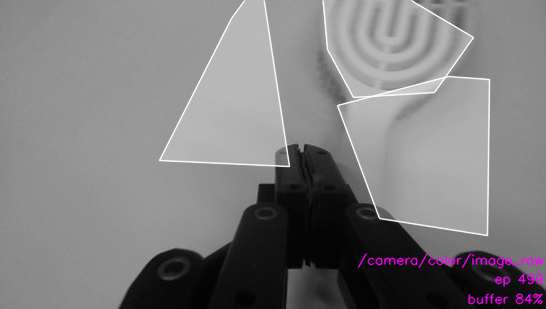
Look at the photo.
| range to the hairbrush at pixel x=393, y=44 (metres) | 0.14 |
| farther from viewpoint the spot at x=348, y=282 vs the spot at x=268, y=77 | spot at x=268, y=77 |
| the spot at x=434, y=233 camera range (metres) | 0.12 |
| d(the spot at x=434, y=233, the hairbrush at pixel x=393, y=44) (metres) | 0.09 |
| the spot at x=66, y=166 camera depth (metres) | 0.16 |
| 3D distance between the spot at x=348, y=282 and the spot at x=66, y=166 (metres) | 0.16 |
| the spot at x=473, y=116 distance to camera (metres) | 0.15 |
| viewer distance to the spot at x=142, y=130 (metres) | 0.16 |
